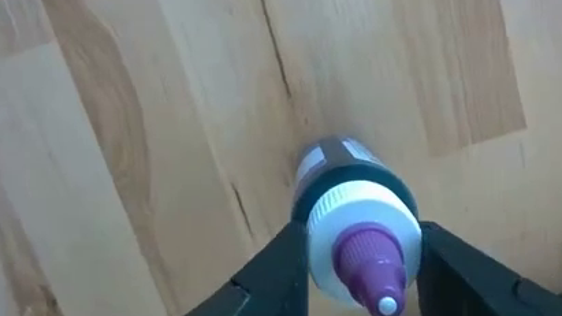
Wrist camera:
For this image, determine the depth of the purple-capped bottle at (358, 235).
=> About 9.3 cm.
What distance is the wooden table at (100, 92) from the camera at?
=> About 19.4 cm.
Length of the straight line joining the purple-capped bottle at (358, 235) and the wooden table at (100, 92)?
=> About 14.2 cm.
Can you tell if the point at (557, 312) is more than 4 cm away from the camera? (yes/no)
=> Yes.
